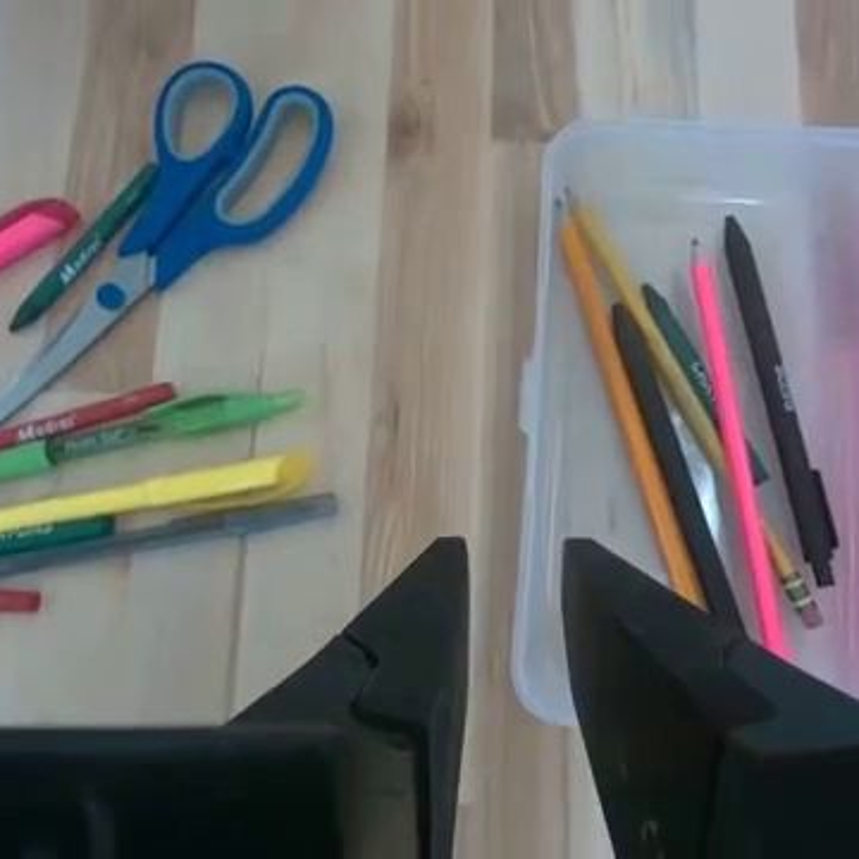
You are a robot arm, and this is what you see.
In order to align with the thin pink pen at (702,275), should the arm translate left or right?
right
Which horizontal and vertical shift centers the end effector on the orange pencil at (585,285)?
right: 4.6cm; up: 0.4cm
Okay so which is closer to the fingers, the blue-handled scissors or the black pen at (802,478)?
the black pen
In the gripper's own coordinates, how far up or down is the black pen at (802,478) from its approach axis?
down: 5.8cm
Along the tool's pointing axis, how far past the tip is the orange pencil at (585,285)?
20.9cm
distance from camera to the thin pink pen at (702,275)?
30.0cm
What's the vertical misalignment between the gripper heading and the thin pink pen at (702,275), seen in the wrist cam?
up: 0.8cm
